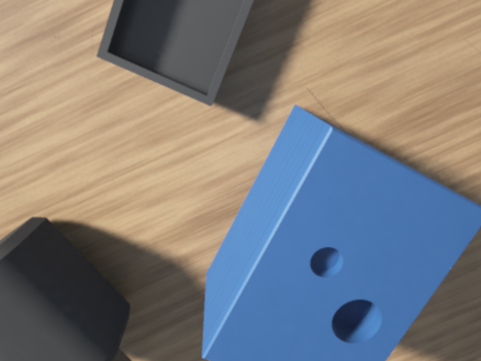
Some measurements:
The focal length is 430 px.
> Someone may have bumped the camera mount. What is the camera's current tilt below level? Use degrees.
74
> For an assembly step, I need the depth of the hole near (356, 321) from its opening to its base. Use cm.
0.8
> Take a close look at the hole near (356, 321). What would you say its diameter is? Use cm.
1.3
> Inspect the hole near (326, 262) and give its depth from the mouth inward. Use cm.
0.3
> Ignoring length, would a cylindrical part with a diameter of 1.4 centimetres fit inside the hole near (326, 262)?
nope
